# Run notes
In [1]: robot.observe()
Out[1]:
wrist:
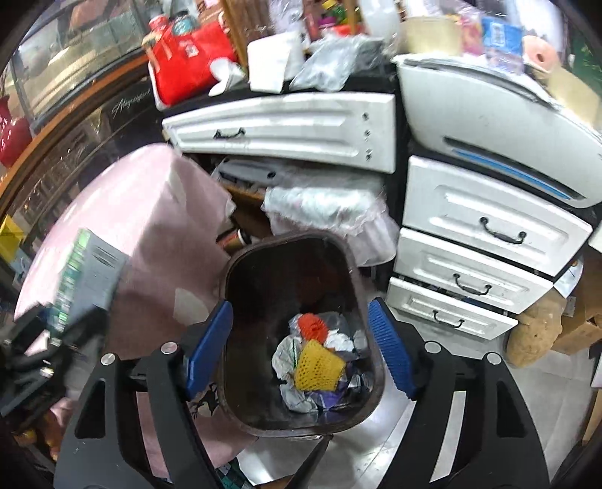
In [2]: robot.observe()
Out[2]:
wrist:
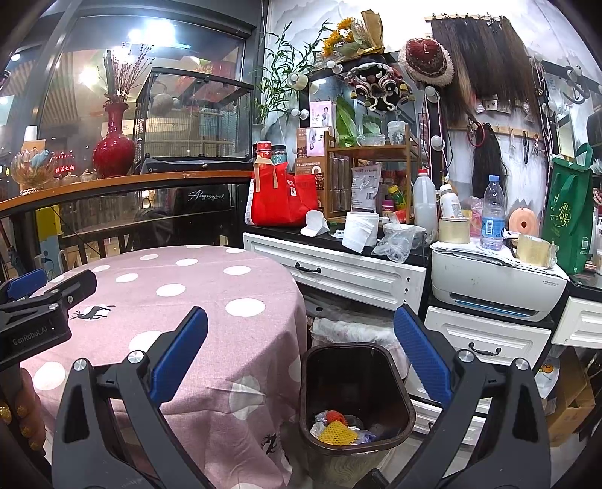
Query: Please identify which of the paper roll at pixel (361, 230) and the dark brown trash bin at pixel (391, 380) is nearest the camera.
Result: the dark brown trash bin
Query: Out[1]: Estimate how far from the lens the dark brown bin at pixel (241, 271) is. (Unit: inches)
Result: around 15.3 inches
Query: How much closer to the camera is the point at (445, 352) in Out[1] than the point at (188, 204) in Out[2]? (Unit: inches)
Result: 54.0 inches
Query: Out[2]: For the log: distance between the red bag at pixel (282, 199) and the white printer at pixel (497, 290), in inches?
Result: around 31.5 inches
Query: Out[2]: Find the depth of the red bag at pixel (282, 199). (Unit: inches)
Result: around 35.8 inches
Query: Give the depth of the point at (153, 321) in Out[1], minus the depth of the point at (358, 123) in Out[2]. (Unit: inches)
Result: -32.5 inches
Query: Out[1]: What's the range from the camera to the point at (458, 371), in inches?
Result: around 2.4 inches
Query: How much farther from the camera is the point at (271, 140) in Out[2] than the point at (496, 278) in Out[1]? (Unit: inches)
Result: 40.8 inches
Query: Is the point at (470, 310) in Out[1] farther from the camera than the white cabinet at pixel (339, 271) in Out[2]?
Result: no
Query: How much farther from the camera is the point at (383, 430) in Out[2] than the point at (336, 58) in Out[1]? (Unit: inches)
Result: 5.7 inches
